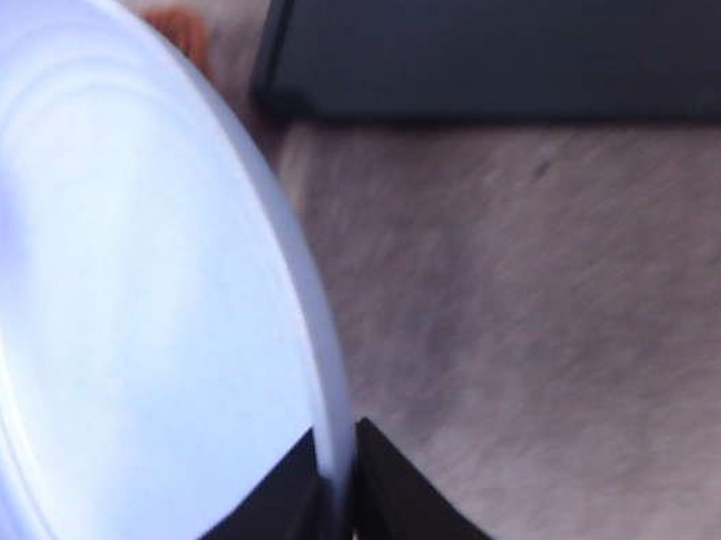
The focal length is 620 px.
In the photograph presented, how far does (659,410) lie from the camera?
0.220 meters

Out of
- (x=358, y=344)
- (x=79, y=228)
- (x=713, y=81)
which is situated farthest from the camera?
(x=358, y=344)

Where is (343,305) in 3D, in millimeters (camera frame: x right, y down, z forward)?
(-8, 18, 304)

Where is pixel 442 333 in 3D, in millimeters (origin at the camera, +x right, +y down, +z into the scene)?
(36, 28, 271)

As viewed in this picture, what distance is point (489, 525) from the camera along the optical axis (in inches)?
9.51

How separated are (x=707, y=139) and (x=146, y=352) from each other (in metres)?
0.208

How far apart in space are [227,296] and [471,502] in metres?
0.157

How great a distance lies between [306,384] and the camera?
0.306ft

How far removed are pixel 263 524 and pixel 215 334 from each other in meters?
0.071

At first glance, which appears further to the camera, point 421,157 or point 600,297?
point 421,157

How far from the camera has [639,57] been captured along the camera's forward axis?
0.250 m

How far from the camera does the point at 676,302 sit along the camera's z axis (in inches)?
8.87

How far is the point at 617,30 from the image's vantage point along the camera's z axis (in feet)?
0.844

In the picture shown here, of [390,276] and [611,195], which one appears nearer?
[611,195]

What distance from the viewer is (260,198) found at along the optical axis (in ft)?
0.301

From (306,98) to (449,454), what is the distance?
203 mm

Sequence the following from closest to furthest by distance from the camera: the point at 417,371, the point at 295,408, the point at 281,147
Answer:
the point at 295,408, the point at 417,371, the point at 281,147

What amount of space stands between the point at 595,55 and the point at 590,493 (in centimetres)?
17.1

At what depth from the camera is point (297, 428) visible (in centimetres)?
12.6

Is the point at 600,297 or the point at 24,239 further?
the point at 600,297

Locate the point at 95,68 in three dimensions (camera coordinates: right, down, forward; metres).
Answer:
(-0.063, -0.048, 0.149)

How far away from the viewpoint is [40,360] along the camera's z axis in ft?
0.671

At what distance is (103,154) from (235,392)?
7.1 centimetres
